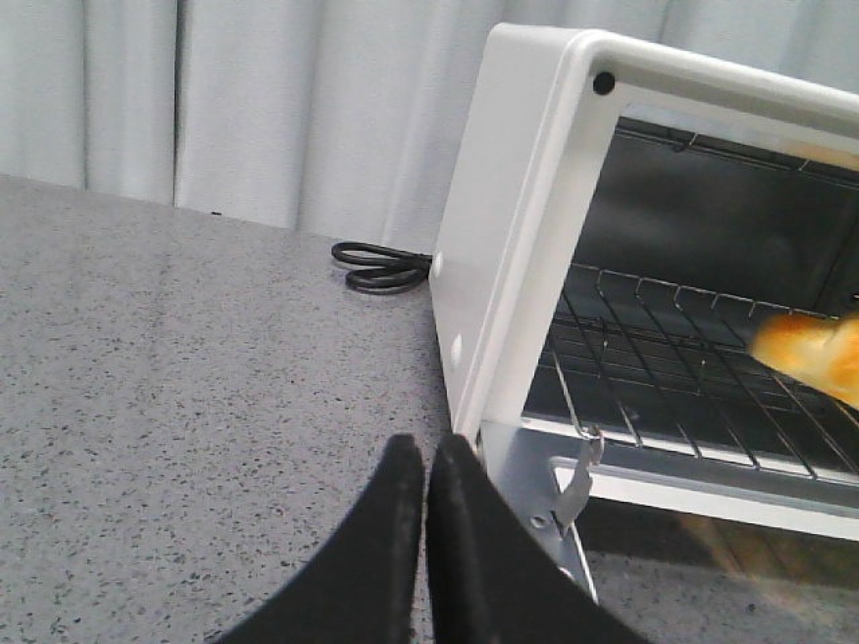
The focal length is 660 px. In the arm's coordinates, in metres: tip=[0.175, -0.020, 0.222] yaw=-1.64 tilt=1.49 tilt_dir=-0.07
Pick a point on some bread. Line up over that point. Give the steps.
Bread: at (812, 349)
Spot straight below the gripper: below the picture
Offset right in the picture ≈ 0.182 m
Offset up in the picture ≈ 0.168 m
Picture right, in the arm's axes = (cos(yaw), sin(yaw)) = (cos(-1.64), sin(-1.64)) = (-0.069, -0.998)
Picture up, in the arm's axes = (-sin(yaw), cos(yaw)) = (0.998, -0.069)
Move = offset right × picture right + offset up × picture up = 0.182 × (-0.069, -0.998) + 0.168 × (0.998, -0.069) = (0.155, -0.193) m
Target = tip + move = (0.175, -0.020) + (0.155, -0.193) = (0.330, -0.213) m
Length of the move = √(0.155² + (-0.193)²) = 0.248 m
Lined up before moving (within 0.02 m)? 0.248 ≥ 0.02, so no
